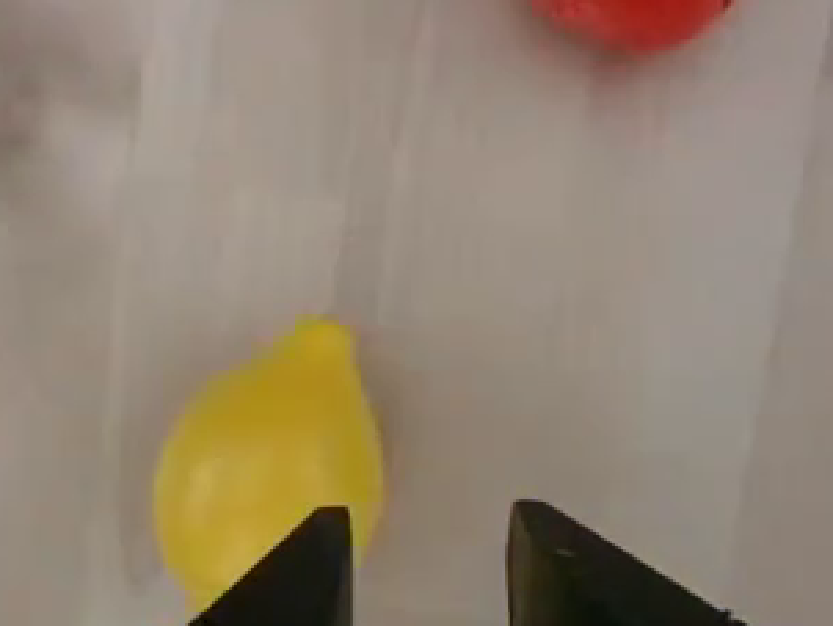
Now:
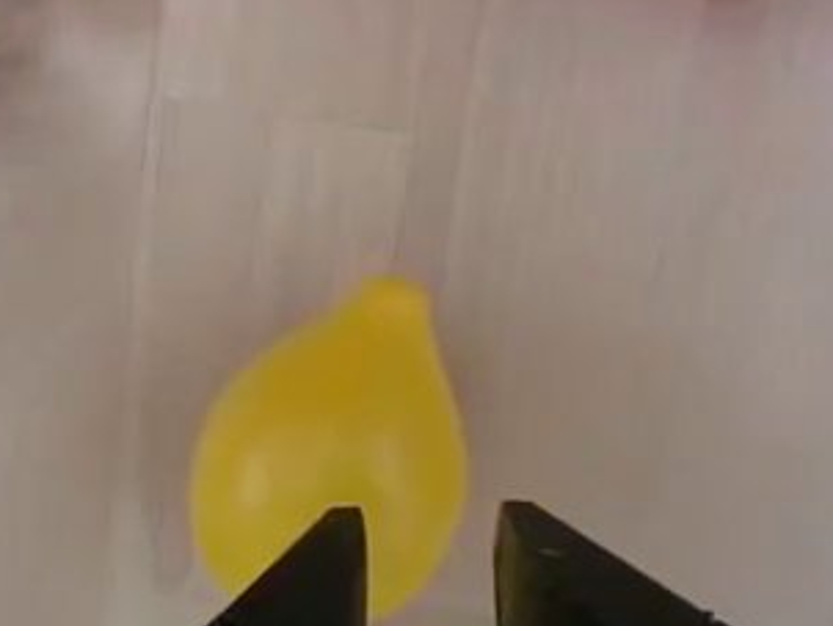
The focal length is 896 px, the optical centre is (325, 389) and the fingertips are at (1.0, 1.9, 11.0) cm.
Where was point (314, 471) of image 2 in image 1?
[254, 484]
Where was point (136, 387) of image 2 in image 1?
[110, 415]
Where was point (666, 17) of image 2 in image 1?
[555, 107]
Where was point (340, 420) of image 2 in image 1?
[276, 440]
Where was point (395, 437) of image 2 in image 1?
[322, 454]
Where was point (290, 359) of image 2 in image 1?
[236, 386]
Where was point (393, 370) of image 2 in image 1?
[320, 394]
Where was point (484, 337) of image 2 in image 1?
[405, 371]
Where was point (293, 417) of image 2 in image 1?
[236, 438]
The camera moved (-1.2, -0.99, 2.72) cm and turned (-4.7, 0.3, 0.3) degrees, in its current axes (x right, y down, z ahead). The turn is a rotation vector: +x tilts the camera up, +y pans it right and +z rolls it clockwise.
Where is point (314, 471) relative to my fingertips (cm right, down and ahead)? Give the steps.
In image 1: (254, 484)
Lens distortion: small
Without the rotation = (254, 484) rotated by (4.7, -0.3, -0.3) degrees = (250, 411)
Parallax in x = 250 - 314 = -64 px
Pixels from centre = 250 - 325 = -75 px
Depth = (focal length · move right - pixels from centre · move ahead) / parallax = (896 · (-1.2) - (-75) · 2.72) / (-64) = (-1075.2 - (-204)) / (-64) = -871.2 / (-64) = 13.6 cm
Right of the camera = (x - centre x) · depth / focal length = (314 - 325) · 13.6 / 896 = -0.2 cm
Down from the camera = (y - centre y) · depth / focal length = (471 - 389) · 13.6 / 896 = 1.2 cm
Offset = (right, down, depth) - fingertips = (-0.2, 1.2, 13.6) - (1.0, 1.9, 11.0) = (-1.2, -0.7, 2.6) cm
Between the fingers? no
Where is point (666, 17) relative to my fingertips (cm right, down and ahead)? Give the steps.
In image 1: (555, 107)
Lens distortion: small
Without the rotation = (555, 107) rotated by (4.7, -0.3, -0.3) degrees = (555, 23)
Parallax in x = 555 - 666 = -111 px
Pixels from centre = 555 - 325 = 230 px
Depth = (focal length · move right - pixels from centre · move ahead) / parallax = (896 · (-1.2) - 230 · 2.72) / (-111) = (-1075.2 - 625.6) / (-111) = -1700.8 / (-111) = 15.3 cm
Right of the camera = (x - centre x) · depth / focal length = (666 - 325) · 15.3 / 896 = 5.8 cm
Down from the camera = (y - centre y) · depth / focal length = (17 - 389) · 15.3 / 896 = -6.4 cm
Offset = (right, down, depth) - fingertips = (5.8, -6.4, 15.3) - (1.0, 1.9, 11.0) = (4.8, -8.3, 4.3) cm
Between the fingers? no
